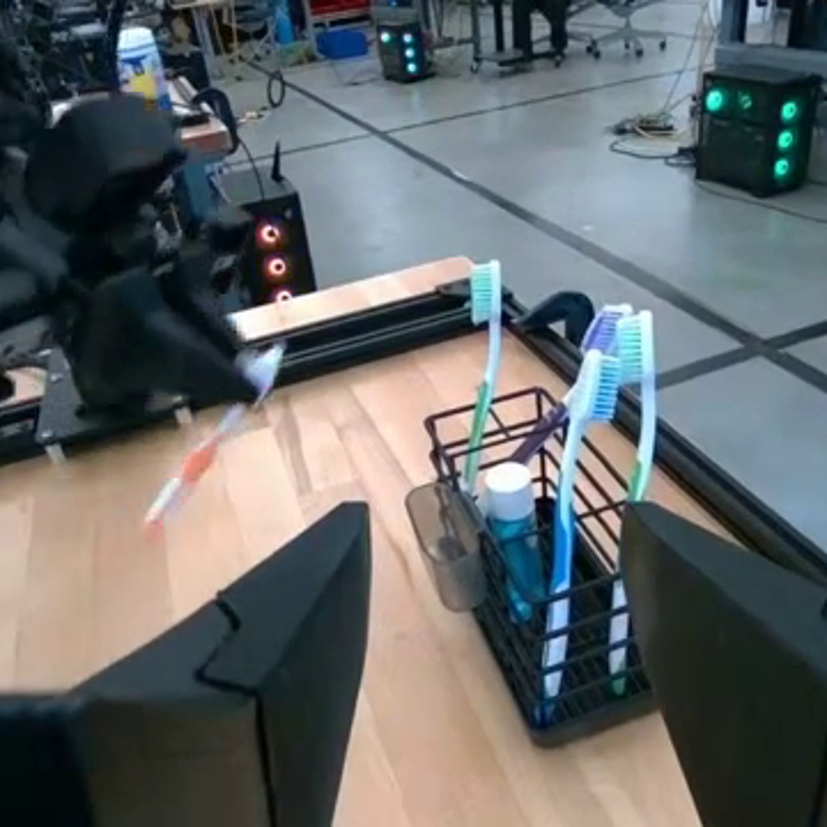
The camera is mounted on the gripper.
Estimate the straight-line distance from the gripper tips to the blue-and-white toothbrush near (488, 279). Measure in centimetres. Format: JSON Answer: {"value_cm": 30.0}
